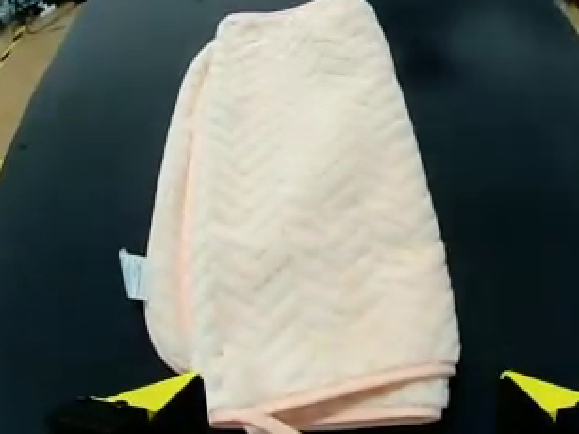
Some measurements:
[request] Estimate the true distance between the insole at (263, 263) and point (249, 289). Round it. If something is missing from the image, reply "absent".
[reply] absent
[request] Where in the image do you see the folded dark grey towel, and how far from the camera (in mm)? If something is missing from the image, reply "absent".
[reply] absent
[request] Point to the towel. If something is missing from the image, reply "absent".
[reply] (302, 223)
[request] Tell me the distance between the camera and point (44, 210). Roughly is fine.
[reply] ~307mm
